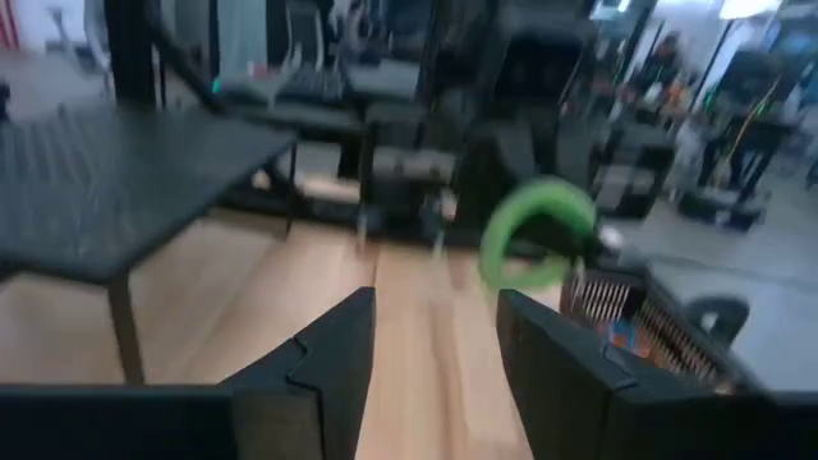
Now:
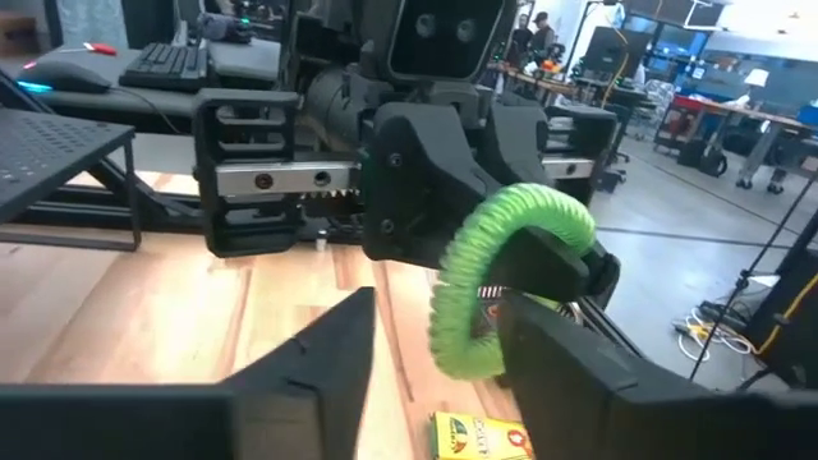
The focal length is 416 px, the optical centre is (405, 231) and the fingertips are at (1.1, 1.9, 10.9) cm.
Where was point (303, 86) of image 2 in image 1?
[435, 103]
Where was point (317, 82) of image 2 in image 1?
[447, 100]
